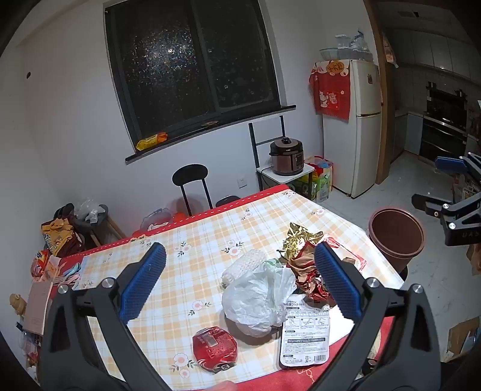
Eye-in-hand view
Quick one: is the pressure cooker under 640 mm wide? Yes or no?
Yes
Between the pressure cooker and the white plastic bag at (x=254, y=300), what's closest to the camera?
The white plastic bag
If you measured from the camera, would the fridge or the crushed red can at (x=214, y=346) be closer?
The crushed red can
